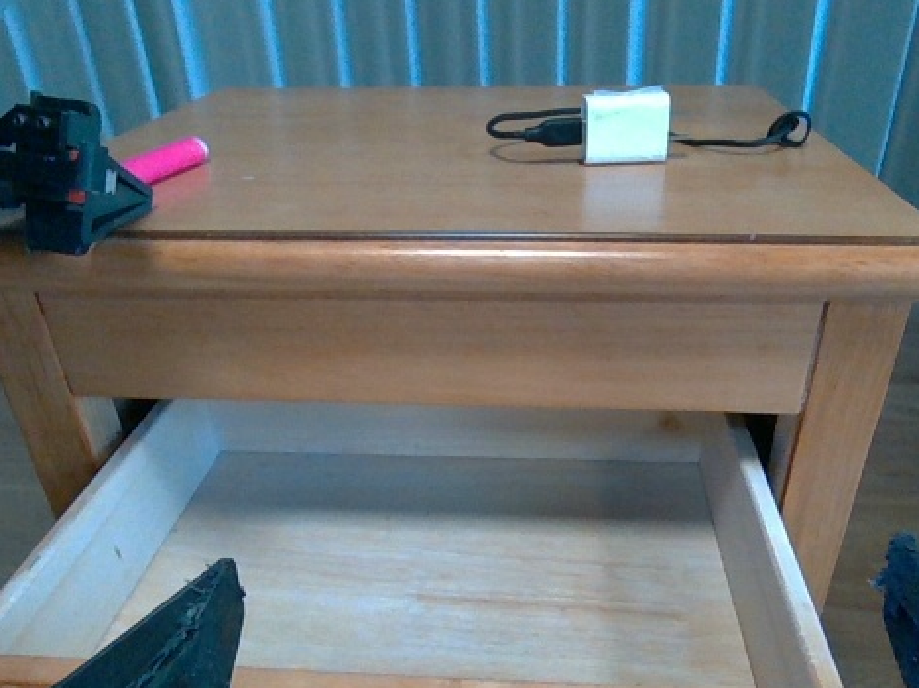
**What is the distance that the fingertips are from the white charger block at [626, 120]? Tell me briefly.**
About 39.6 cm.

**Would you say the drawer at [538, 622] is less than 50 cm from the gripper's fingertips? (Y/N)**
Y

**Depth reading at the pink marker at [176, 158]? Tell me briefly.**
Approximately 45.4 cm.

**Is the pink marker at [176, 158] on the left or right of the gripper as seen in the photo? Tell me briefly.**
Looks like left.

